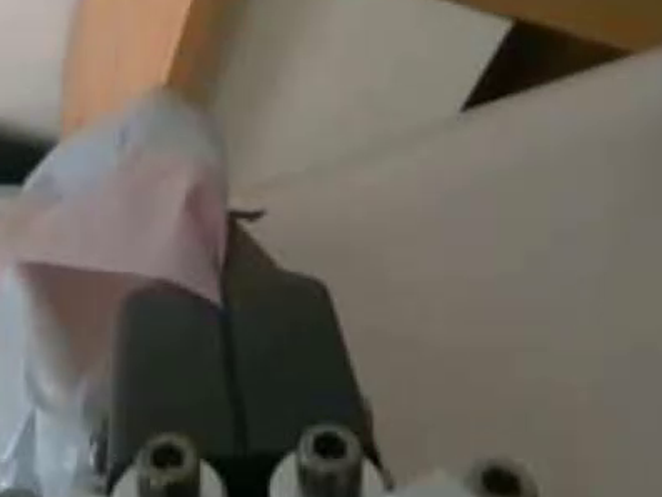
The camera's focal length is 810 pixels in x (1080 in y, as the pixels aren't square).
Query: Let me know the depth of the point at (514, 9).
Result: It's roughly 0.410 meters from the lens.
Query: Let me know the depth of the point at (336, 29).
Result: It's roughly 0.394 meters from the lens.
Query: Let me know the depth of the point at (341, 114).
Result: It's roughly 0.429 meters from the lens.
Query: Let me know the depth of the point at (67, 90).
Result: It's roughly 0.709 meters from the lens.
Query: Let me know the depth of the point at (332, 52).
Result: It's roughly 0.403 meters from the lens.
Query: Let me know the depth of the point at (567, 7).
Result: It's roughly 0.423 meters from the lens.
